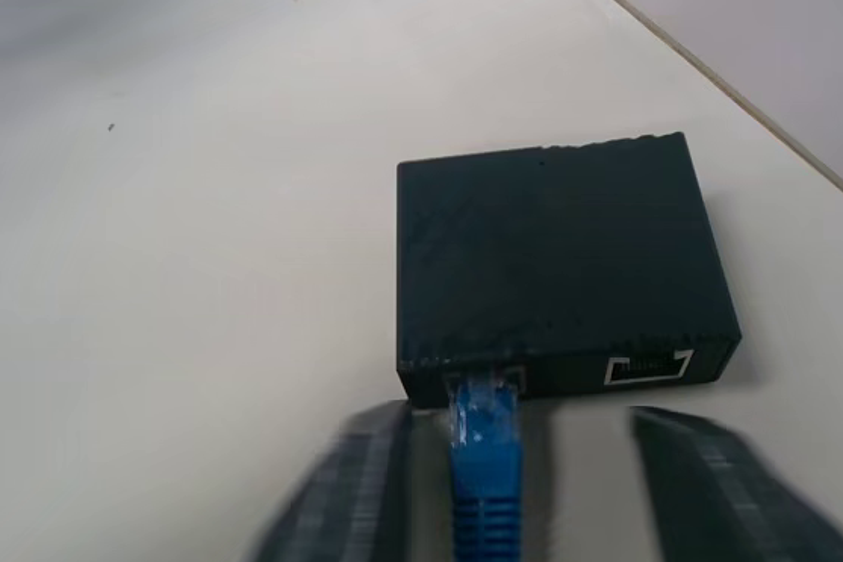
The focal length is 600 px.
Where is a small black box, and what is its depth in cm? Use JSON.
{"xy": [560, 267], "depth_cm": 9.9}
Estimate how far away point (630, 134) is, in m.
0.13
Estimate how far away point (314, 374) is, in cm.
10.9
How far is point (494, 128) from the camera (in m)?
0.14
